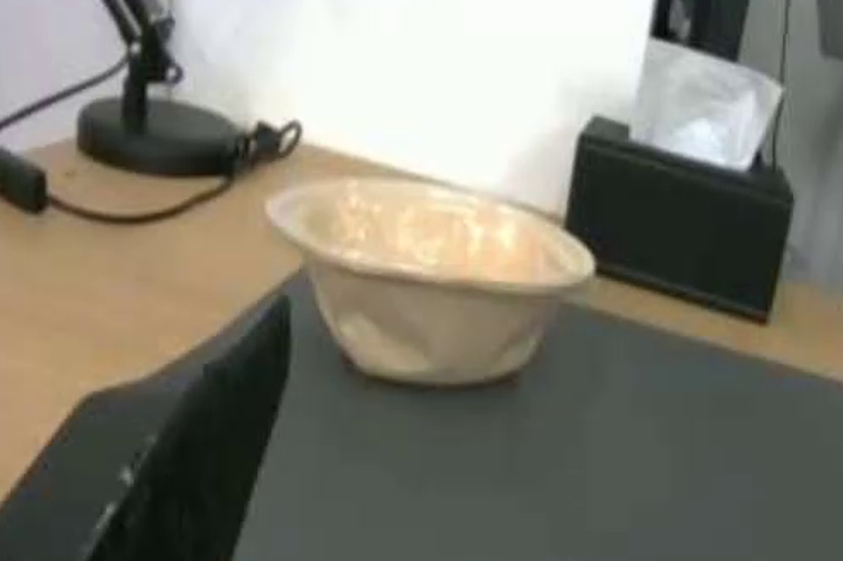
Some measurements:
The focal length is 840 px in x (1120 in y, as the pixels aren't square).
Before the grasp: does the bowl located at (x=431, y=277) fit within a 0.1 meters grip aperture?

No

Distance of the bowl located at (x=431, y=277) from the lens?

0.473 meters

